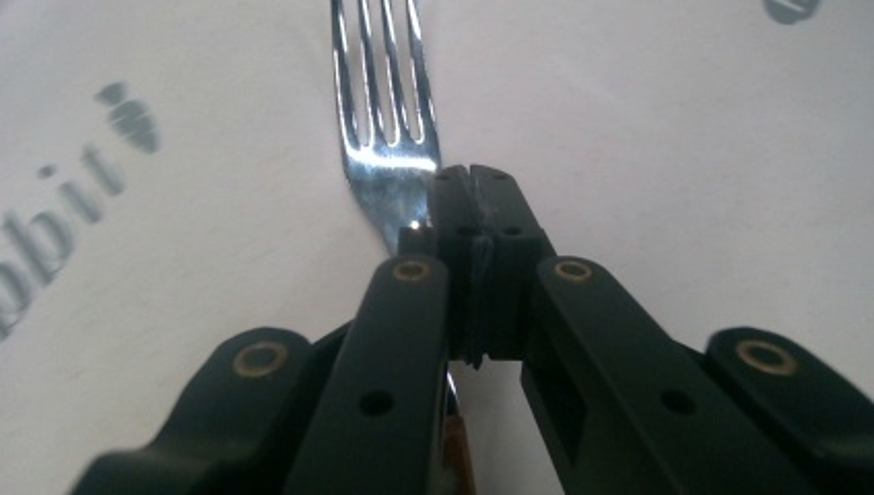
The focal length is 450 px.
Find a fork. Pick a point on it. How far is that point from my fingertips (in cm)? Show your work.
Where the fingertips would meet: pixel (456, 228), depth ≈ 10.8 cm
Fork: pixel (392, 155), depth ≈ 10.7 cm
Forward = object depth − fingertip depth = 10.7 − 10.8 = -0.1 cm
Right of the fingertips ≈ -1.5 cm
Down from the fingertips ≈ -1.7 cm
Distance = √(forward² + right² + down²) = √((-0.1)² + (-1.5)² + (-1.7)²) = 2.3 cm
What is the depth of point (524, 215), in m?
0.089
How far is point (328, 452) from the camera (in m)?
0.047
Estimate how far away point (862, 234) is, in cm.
12.5
